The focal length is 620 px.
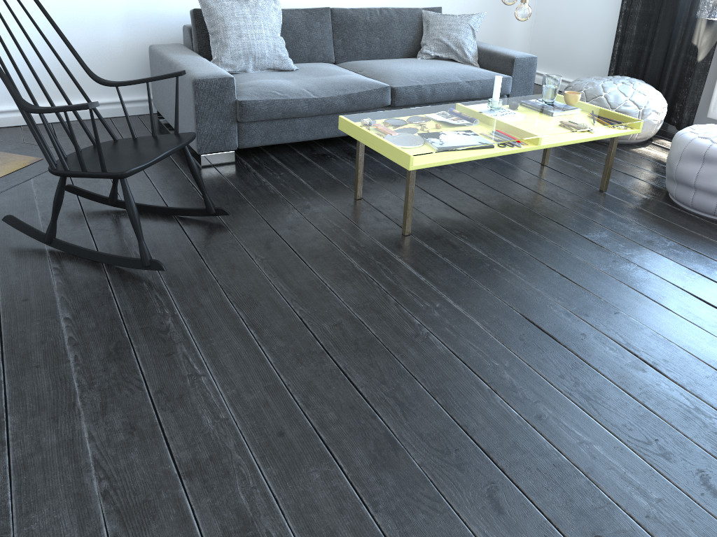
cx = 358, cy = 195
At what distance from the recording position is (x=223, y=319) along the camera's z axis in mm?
2029

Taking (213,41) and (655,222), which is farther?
(213,41)

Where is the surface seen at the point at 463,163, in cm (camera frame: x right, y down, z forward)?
(61, -18, 354)

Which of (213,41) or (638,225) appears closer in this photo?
(638,225)

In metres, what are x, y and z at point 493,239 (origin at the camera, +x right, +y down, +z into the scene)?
(0.58, 0.19, 2.66)

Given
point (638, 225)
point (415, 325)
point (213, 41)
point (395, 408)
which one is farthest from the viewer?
point (213, 41)

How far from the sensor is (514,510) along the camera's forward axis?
1.40 meters

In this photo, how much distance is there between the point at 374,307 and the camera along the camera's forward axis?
2134 mm

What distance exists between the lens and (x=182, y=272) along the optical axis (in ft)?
7.51

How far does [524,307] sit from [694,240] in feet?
3.59

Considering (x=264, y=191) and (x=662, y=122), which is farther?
(x=662, y=122)

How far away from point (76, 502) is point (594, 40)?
489 cm

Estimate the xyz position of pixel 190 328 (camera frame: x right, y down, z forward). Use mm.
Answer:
(-539, 427, 1974)

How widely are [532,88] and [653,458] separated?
3.09 m

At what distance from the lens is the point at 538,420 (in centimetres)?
167

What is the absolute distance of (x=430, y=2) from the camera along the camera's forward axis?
4.98 meters

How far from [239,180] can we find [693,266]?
2.11 metres

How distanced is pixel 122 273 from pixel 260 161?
1.29 m

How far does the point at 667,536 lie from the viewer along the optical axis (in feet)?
4.45

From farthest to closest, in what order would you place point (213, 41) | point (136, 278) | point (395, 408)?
point (213, 41)
point (136, 278)
point (395, 408)

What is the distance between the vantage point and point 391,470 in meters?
1.49

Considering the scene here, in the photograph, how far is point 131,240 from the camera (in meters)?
2.50

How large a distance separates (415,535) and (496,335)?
806mm
